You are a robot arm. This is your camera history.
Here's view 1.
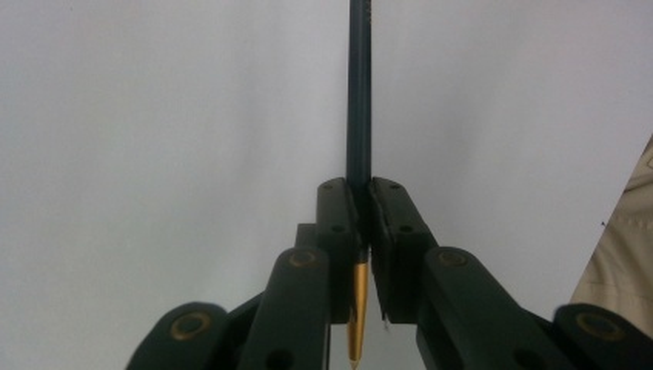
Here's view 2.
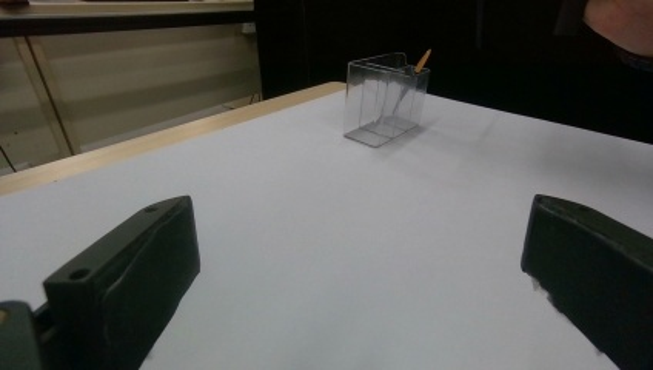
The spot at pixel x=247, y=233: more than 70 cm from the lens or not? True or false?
False.
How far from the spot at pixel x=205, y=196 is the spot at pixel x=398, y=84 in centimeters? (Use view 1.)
10.1
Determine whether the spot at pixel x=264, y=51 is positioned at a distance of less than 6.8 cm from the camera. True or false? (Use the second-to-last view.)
False.
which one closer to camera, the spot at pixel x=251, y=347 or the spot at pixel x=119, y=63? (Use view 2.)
spot at pixel x=251, y=347
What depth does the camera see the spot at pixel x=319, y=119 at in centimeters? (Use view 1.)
15.2
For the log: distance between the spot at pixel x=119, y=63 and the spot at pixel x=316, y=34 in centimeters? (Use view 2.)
81.1
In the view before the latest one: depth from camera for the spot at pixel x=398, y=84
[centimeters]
15.4
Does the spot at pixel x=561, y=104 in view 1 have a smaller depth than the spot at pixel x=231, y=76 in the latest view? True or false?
True.
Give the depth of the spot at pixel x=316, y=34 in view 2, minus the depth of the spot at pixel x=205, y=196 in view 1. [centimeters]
124.5
